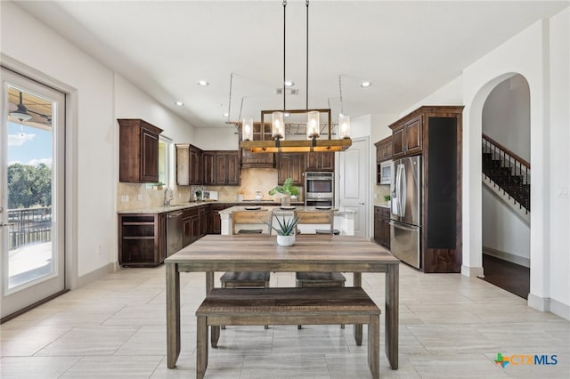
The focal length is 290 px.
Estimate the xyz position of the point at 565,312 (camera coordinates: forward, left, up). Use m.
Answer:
(2.78, -2.66, -1.17)

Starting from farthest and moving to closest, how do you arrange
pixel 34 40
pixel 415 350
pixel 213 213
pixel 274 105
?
pixel 213 213 > pixel 274 105 > pixel 34 40 > pixel 415 350

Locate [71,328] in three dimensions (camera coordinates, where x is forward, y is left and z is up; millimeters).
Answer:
(2588, 1883, -1231)

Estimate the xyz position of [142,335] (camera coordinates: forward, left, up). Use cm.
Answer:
(246, 119, -123)

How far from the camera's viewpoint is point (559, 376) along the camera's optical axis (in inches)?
76.5

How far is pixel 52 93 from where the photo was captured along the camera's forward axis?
3.33m

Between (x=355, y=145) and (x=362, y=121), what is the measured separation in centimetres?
59

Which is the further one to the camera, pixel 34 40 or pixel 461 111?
pixel 461 111

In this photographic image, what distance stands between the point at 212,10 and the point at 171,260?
2.40 metres

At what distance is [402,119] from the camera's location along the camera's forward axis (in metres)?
4.84

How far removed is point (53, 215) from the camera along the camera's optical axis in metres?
3.40

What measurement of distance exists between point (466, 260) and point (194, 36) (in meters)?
4.61

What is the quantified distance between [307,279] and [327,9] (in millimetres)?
2545

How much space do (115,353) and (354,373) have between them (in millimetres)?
1751

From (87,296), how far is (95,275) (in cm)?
68

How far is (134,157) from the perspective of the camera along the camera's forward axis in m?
4.53

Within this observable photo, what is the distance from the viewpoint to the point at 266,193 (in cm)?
823

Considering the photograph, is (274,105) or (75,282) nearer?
(75,282)

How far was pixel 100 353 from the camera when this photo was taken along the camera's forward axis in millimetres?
2195

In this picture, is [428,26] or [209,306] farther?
[428,26]

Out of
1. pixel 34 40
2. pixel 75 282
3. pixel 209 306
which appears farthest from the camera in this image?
pixel 75 282

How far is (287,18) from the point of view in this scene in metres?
2.98

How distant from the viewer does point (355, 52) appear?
3.74 meters
